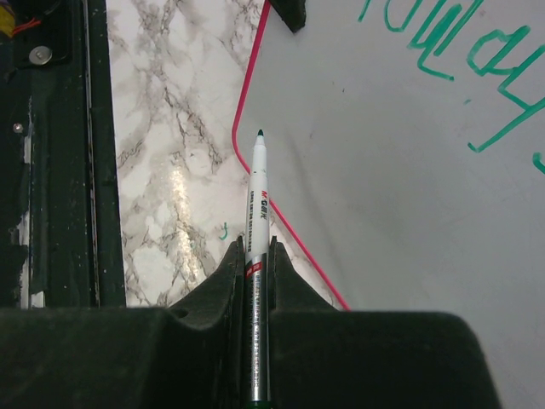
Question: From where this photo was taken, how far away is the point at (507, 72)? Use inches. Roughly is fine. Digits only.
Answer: 5

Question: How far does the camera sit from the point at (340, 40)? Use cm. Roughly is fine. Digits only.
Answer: 19

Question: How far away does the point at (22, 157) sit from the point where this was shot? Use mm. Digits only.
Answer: 380

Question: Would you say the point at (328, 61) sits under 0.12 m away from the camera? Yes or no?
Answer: no

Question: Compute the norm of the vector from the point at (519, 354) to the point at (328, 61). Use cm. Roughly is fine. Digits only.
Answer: 19

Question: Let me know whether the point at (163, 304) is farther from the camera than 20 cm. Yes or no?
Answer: yes

